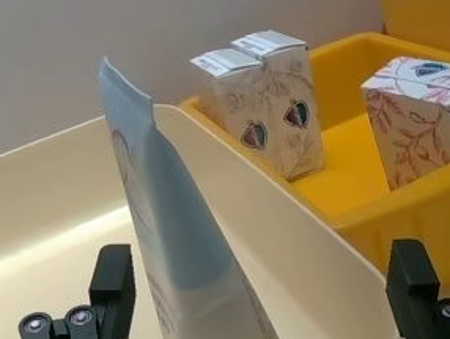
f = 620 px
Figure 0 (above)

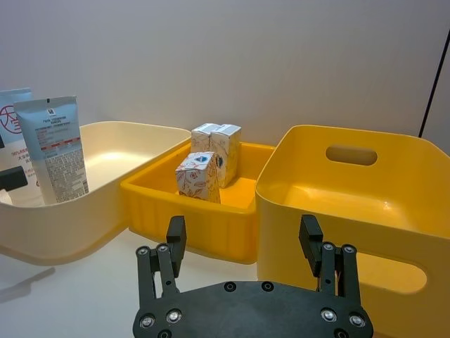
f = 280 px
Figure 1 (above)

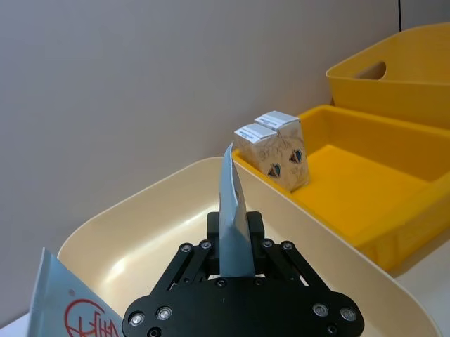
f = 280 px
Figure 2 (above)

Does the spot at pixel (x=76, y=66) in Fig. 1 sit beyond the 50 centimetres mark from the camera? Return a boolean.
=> true
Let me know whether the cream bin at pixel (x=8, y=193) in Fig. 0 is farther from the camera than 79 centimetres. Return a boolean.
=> false
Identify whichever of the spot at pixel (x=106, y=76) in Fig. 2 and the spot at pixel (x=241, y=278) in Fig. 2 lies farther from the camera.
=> spot at pixel (x=106, y=76) in Fig. 2
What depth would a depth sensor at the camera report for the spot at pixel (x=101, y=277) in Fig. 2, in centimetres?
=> 37.0
